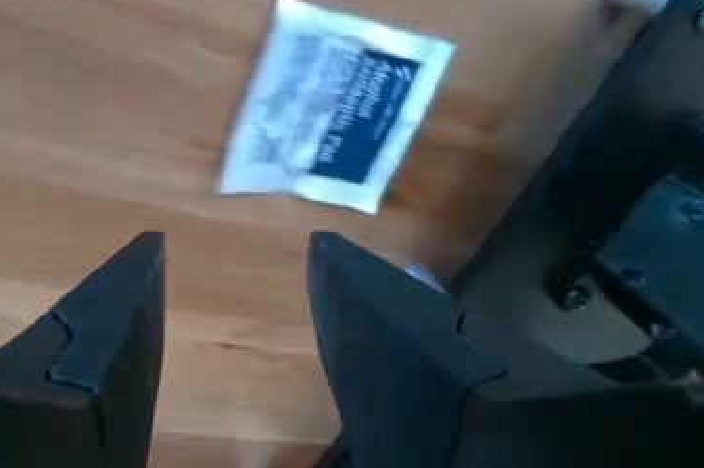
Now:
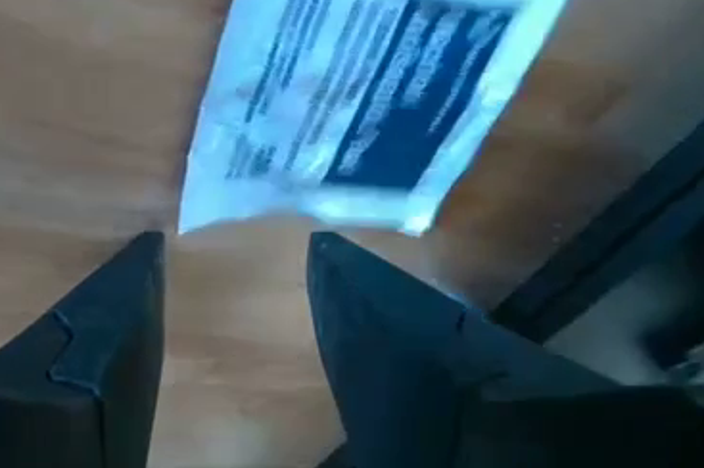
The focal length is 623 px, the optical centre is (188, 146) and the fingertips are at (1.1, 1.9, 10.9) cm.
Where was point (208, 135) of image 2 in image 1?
[242, 131]
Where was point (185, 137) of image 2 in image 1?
[228, 133]
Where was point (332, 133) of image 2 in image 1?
[316, 135]
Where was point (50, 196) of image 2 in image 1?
[136, 174]
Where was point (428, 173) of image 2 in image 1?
[373, 169]
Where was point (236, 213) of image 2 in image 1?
[255, 188]
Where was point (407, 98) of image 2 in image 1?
[360, 114]
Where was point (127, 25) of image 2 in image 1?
[204, 61]
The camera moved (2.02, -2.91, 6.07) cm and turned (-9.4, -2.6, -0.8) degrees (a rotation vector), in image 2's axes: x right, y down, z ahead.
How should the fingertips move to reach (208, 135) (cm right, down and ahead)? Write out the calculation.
In image 1: (242, 131)
Lens distortion: small
Corrected for the turn = (242, 131) rotated by (9.4, 2.6, 0.8) degrees = (273, 28)
Shift in y = 28 - 135 = -107 px
Pixels from centre = 28 - 146 = -118 px
Depth = (focal length * move down - pixels from centre * move ahead) / shift = (623 * (-2.91) - (-118) * 6.07) / (-107) = (-1812.93 - (-716.26)) / (-107) = -1096.67 / (-107) = 10.2 cm
Right of the camera = (x - centre x) * depth / focal length = (208 - 188) * 10.2 / 623 = 0.3 cm
Down from the camera = (y - centre y) * depth / focal length = (135 - 146) * 10.2 / 623 = -0.2 cm
Offset = (right, down, depth) - fingertips = (0.3, -0.2, 10.2) - (1.1, 1.9, 10.9) = (-0.8, -2.1, -0.7) cm
Between the fingers? no
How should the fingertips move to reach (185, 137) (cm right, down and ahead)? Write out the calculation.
In image 1: (228, 133)
Lens distortion: small
Corrected for the turn = (228, 133) rotated by (9.4, 2.6, 0.8) degrees = (258, 30)
Shift in y = 30 - 137 = -107 px
Pixels from centre = 30 - 146 = -116 px
Depth = (focal length * move down - pixels from centre * move ahead) / shift = (623 * (-2.91) - (-116) * 6.07) / (-107) = (-1812.93 - (-704.12)) / (-107) = -1108.81 / (-107) = 10.4 cm
Right of the camera = (x - centre x) * depth / focal length = (185 - 188) * 10.4 / 623 = -0.1 cm
Down from the camera = (y - centre y) * depth / focal length = (137 - 146) * 10.4 / 623 = -0.2 cm
Offset = (right, down, depth) - fingertips = (-0.1, -0.2, 10.4) - (1.1, 1.9, 10.9) = (-1.2, -2.1, -0.5) cm
Between the fingers? no
